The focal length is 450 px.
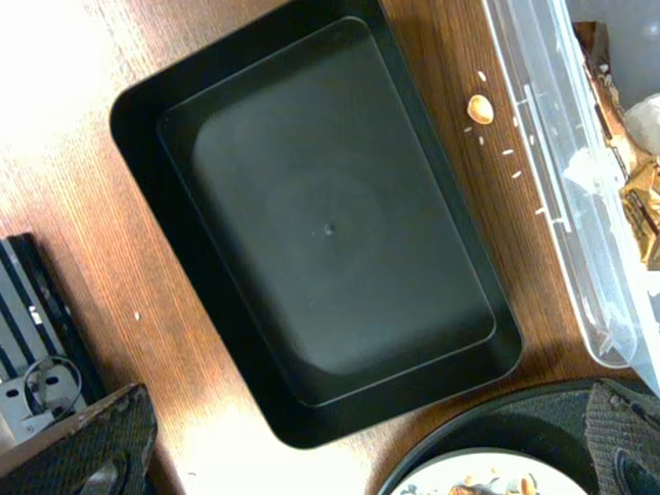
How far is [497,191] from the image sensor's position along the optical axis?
0.996ft

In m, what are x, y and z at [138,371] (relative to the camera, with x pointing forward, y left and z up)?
(0.375, 0.154, -0.101)

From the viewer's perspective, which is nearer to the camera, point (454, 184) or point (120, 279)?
point (454, 184)

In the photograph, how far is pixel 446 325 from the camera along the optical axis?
12.91 inches

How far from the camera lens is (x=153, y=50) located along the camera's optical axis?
32.3cm

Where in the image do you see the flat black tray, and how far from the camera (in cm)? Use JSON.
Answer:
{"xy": [332, 234], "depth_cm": 32.7}

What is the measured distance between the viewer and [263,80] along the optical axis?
12.31 inches

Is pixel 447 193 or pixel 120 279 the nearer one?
pixel 447 193

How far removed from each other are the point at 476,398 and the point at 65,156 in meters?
0.358

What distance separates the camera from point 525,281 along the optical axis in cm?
31.2

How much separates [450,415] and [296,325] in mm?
139

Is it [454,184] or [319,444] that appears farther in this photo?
[319,444]

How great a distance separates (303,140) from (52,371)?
0.843 feet

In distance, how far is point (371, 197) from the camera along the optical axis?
31.7 cm

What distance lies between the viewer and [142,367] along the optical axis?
0.374 metres

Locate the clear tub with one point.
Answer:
(560, 205)

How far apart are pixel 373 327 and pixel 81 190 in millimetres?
242

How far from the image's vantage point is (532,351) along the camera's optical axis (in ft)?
1.052

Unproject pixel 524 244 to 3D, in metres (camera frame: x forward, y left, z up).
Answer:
(0.308, -0.139, 0.003)
